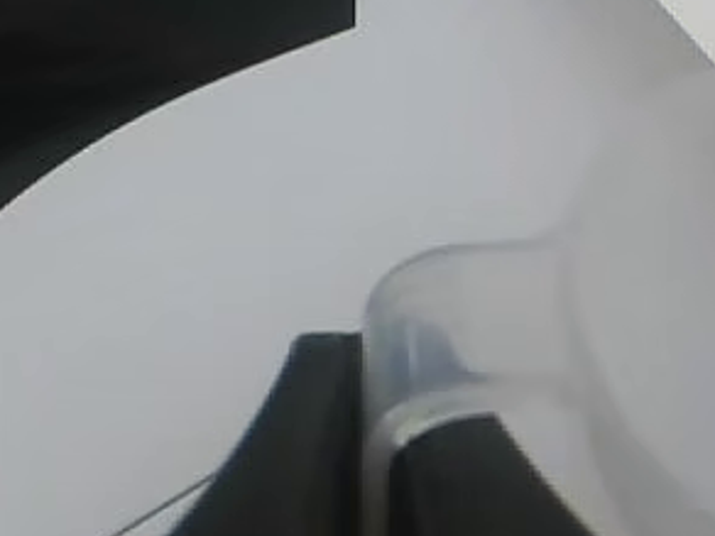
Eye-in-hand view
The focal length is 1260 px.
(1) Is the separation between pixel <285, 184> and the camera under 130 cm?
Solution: yes
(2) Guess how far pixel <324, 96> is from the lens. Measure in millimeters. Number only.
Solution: 584
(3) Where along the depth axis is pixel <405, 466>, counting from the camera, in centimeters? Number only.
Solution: 9.6
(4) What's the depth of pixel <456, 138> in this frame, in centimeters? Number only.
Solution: 57.2
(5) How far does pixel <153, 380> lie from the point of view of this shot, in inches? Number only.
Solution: 21.7
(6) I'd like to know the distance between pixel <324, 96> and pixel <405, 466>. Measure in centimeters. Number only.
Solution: 49.7
